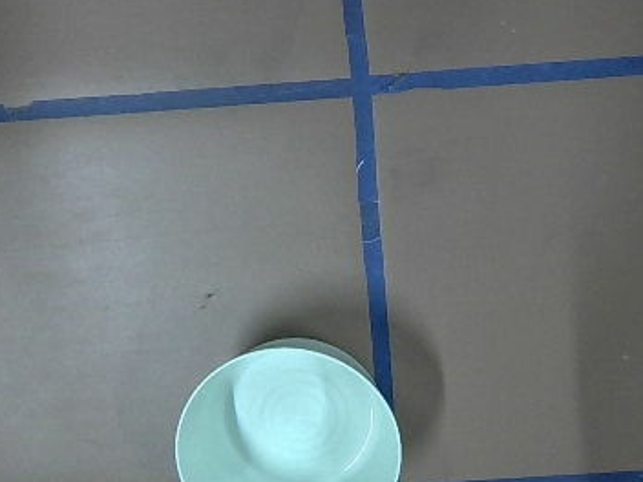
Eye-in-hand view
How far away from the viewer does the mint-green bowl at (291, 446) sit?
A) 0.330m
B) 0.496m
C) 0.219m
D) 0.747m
B

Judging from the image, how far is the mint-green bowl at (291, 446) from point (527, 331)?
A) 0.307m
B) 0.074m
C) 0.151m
C

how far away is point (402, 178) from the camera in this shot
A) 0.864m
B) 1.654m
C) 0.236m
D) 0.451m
D

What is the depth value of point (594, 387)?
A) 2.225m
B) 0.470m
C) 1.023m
B

